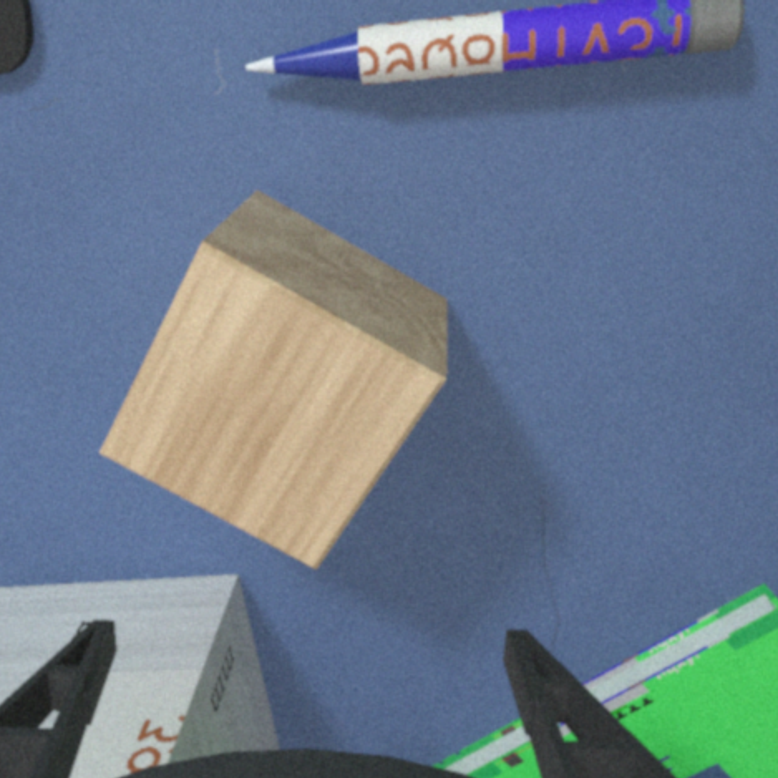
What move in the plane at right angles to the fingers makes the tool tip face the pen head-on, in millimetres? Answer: right by 38 mm and up by 96 mm
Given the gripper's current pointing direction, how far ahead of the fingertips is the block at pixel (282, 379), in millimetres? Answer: 23 mm
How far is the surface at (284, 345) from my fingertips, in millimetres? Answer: 51 mm
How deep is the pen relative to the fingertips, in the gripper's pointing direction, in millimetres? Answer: 52 mm
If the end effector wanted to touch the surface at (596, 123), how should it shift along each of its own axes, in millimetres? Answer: right by 57 mm, up by 80 mm and forward by 61 mm
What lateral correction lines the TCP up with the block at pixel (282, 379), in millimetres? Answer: left by 5 mm
